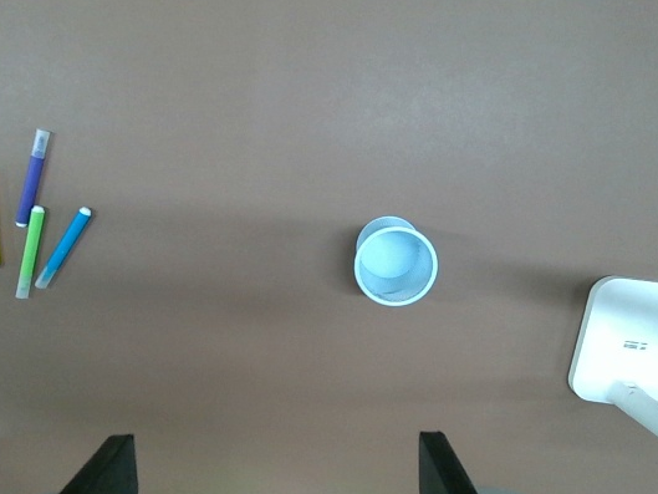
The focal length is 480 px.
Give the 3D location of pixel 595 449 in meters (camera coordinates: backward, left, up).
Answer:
(-0.661, -0.366, -0.280)

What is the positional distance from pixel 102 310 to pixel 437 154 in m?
0.491

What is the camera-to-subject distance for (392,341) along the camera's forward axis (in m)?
0.643

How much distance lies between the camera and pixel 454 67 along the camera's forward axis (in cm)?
58.1

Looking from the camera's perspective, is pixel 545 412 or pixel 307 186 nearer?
pixel 307 186

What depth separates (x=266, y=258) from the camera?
0.628 metres

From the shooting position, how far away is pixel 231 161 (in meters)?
0.608

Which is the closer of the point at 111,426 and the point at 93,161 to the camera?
the point at 93,161

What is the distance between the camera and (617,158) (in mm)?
593

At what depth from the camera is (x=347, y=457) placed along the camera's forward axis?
0.676 metres

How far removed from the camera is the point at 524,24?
570 mm

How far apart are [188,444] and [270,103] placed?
0.491m

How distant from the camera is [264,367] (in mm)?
656

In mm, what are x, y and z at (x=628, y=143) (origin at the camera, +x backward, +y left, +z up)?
(-589, -357, 123)

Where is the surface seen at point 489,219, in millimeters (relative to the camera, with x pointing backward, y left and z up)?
(-611, -200, 34)

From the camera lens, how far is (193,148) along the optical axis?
0.606 meters

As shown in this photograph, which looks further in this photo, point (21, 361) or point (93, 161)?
point (21, 361)

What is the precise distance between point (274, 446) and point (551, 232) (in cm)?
47.3

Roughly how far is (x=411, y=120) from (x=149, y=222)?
0.357 m

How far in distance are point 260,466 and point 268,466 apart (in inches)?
0.43

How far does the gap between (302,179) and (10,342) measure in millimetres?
481
